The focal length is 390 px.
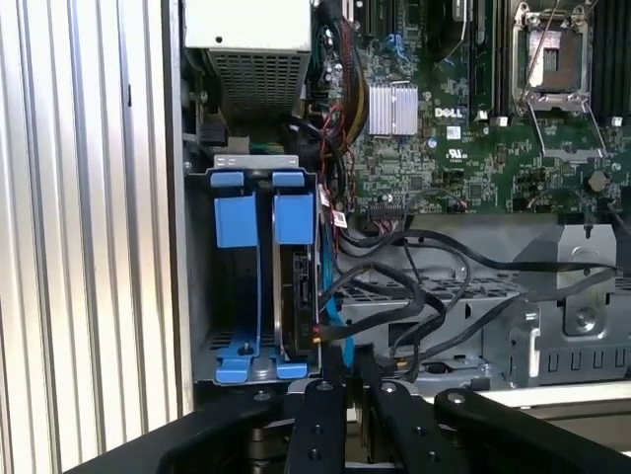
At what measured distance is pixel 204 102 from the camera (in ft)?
0.721

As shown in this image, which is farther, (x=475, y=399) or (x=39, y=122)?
(x=39, y=122)

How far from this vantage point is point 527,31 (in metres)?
0.359

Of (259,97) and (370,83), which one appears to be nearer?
(259,97)

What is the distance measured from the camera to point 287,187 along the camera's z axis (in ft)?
0.690

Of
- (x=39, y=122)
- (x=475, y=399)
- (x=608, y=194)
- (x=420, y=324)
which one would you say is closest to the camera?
(x=475, y=399)

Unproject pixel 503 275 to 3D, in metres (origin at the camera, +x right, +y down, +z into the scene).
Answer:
(0.178, 0.031, 0.367)

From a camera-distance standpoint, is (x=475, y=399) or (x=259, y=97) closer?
(x=475, y=399)

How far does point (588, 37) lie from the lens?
36.6 cm

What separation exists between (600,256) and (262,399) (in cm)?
29.9

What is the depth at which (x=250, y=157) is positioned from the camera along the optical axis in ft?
0.670

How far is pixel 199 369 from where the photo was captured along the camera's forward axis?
211 millimetres

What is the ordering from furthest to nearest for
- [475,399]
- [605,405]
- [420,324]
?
[420,324]
[605,405]
[475,399]

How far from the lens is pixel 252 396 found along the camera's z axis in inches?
4.13

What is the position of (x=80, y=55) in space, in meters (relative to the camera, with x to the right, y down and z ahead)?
(-0.199, -0.158, 0.328)

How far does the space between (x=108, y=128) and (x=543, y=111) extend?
1.307ft

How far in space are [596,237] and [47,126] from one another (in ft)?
1.482

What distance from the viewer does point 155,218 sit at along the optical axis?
0.344 meters

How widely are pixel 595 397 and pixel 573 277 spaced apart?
0.099 m

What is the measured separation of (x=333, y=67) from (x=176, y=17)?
180 mm

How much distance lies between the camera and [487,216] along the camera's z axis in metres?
0.382

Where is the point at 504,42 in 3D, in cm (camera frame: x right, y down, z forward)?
(17.2, -18.1, 35.0)

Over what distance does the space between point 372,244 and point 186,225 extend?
19.1 centimetres
